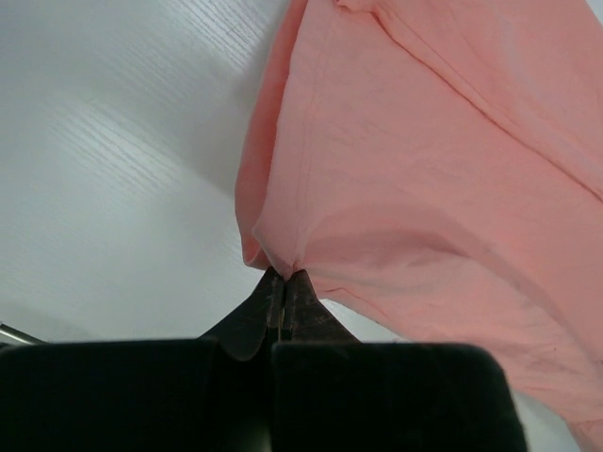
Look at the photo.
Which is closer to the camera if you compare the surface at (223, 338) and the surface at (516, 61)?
The surface at (223, 338) and the surface at (516, 61) differ in depth, and the closer of them is the surface at (223, 338).
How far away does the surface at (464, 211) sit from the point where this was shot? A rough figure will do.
From where the picture was taken, the surface at (464, 211) is about 315 mm away.
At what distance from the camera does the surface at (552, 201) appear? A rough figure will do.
The camera sees the surface at (552, 201) at a depth of 335 mm.
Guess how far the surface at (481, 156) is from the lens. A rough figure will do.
From the lens, the surface at (481, 156) is about 303 mm away.
